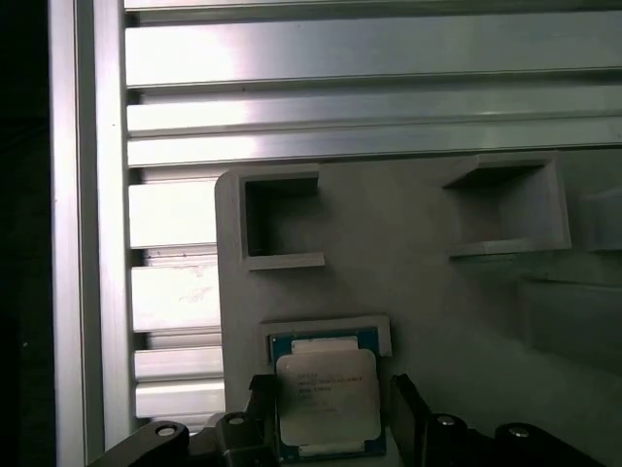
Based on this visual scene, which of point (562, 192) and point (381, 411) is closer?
point (562, 192)

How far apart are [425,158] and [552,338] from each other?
100 mm

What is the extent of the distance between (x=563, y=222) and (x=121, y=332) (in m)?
0.197

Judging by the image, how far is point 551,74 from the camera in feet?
0.650

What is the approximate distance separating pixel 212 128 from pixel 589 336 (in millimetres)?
185

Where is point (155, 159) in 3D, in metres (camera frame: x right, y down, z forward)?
(-0.076, -0.039, 0.189)

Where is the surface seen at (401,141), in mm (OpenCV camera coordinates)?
(46, -48, 193)

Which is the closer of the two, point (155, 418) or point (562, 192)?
point (562, 192)

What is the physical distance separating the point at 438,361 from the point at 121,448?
13.7 cm

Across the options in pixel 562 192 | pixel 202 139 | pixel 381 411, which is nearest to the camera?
pixel 562 192

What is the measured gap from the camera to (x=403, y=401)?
130 mm

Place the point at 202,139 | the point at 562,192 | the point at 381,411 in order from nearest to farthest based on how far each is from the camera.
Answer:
the point at 562,192
the point at 381,411
the point at 202,139

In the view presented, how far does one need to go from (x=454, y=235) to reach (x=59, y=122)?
19.9 cm

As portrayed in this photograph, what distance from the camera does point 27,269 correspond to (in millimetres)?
1001

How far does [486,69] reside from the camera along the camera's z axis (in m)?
0.196

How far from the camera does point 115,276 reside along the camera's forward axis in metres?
0.185

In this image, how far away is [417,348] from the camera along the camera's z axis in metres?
0.180

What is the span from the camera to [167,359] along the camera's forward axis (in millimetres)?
184

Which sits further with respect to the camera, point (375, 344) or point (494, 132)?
point (494, 132)

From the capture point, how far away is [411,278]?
7.16 inches

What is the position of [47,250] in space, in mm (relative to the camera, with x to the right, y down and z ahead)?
(-689, 34, 1004)

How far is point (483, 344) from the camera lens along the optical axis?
181 mm

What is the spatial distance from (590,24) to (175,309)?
10.09 inches
